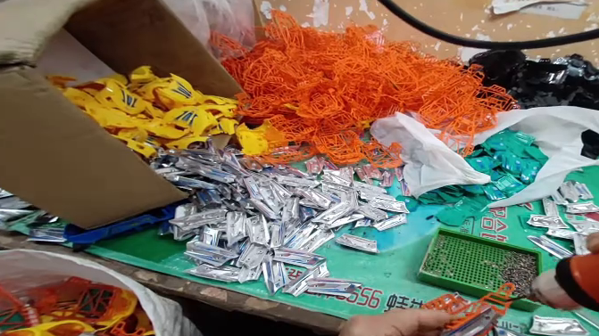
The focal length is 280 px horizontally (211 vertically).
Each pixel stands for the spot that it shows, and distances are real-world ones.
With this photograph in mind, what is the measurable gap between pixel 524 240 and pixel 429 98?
14.40 inches

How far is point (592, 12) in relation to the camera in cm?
51.2

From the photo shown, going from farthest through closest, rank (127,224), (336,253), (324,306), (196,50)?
(196,50) → (127,224) → (336,253) → (324,306)

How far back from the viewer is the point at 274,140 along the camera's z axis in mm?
607

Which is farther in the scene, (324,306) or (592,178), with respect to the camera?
(592,178)

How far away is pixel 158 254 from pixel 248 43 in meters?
0.616

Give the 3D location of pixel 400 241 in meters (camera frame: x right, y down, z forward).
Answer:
(0.135, 0.134, 0.357)

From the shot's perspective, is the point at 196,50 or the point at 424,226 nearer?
the point at 424,226

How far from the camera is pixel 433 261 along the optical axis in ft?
1.018

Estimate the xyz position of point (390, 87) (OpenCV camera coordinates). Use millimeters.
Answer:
(193, -227, 593)

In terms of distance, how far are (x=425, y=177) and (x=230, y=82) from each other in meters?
0.433

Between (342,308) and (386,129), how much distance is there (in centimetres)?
42.8

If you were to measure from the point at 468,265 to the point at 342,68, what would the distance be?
1.715 ft

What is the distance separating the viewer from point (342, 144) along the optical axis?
577 mm

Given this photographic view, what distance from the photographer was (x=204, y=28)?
0.636 metres

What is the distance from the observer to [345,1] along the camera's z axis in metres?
0.821

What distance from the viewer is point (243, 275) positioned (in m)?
0.356

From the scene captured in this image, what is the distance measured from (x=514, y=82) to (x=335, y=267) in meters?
0.656

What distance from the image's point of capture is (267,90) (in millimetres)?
652

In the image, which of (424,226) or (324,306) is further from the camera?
(424,226)

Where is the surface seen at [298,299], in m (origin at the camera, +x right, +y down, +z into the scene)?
(-0.001, 0.195, 0.318)

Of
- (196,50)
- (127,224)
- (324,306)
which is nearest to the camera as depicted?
(324,306)

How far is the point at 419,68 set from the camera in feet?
1.863
